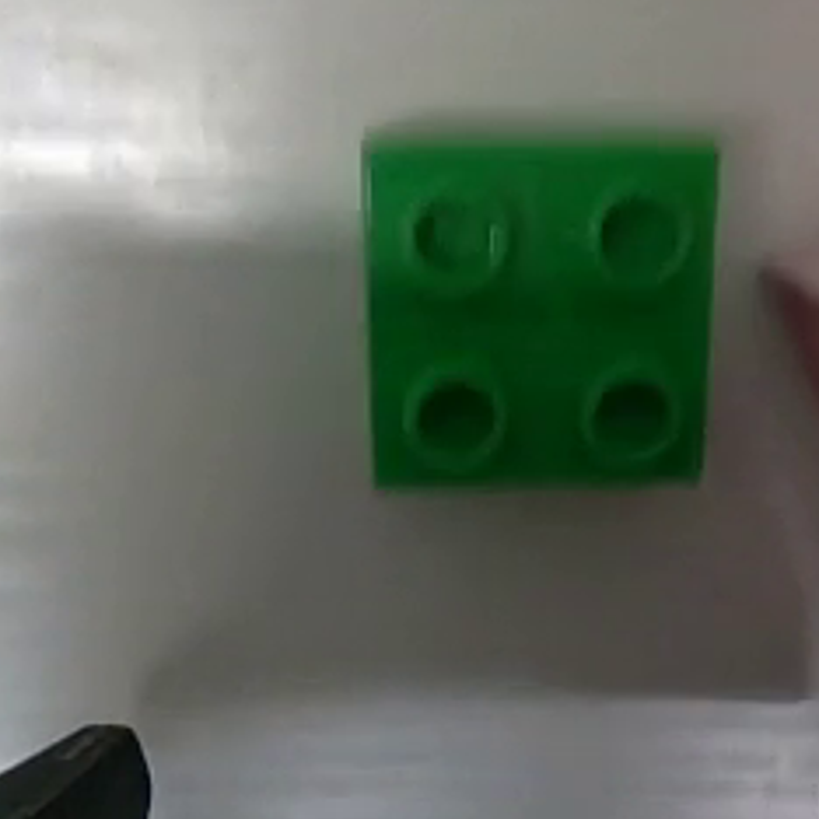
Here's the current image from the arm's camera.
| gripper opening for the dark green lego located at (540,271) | 3.0 centimeters |
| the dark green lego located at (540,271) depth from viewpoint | 12.0 centimeters |
